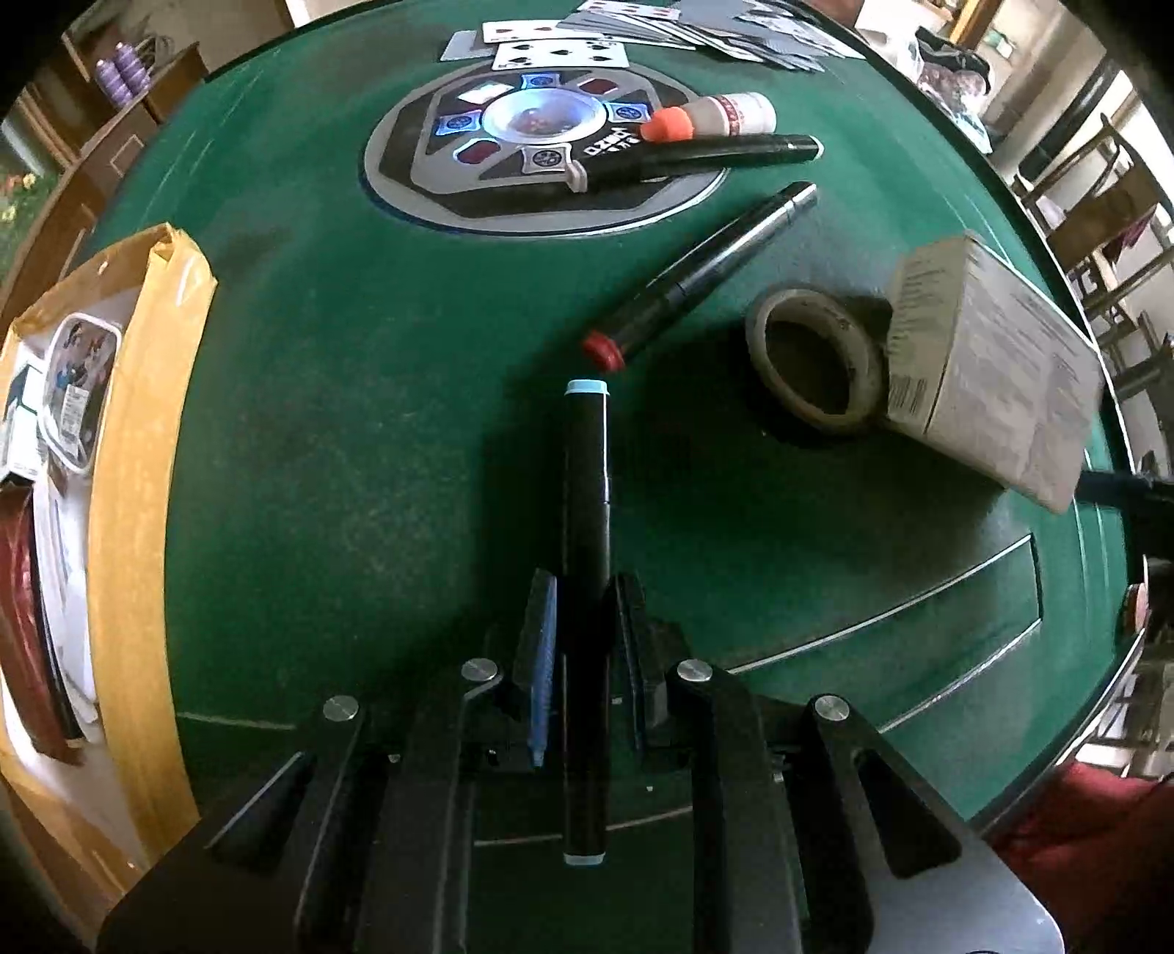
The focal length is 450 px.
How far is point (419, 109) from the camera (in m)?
0.216
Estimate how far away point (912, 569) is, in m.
0.156
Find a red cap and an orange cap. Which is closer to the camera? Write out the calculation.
Red cap: pixel (601, 349), depth ≈ 15.2 cm
Orange cap: pixel (670, 124), depth ≈ 18.7 cm
Comparison: 15.2 < 18.7
Answer: red cap
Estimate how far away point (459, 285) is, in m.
0.180
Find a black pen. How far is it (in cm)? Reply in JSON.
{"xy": [679, 289], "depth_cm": 15.9}
